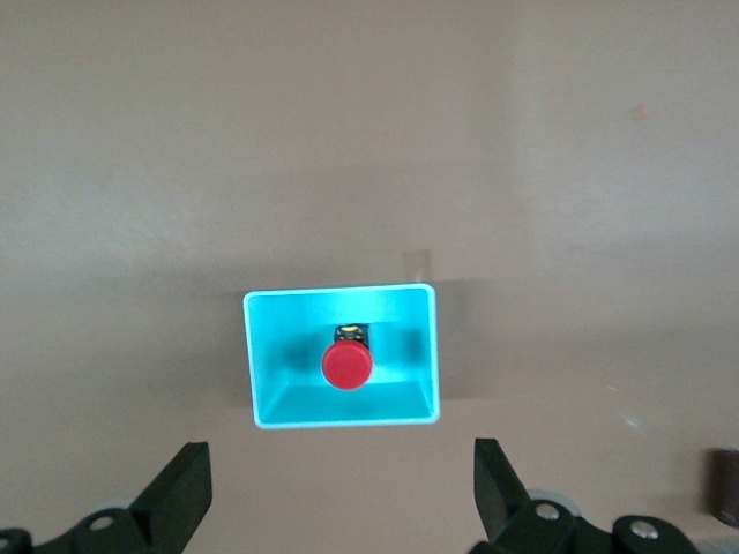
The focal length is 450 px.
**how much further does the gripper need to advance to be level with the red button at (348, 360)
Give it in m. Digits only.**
0.17

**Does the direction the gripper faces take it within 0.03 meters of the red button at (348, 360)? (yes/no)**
Yes.

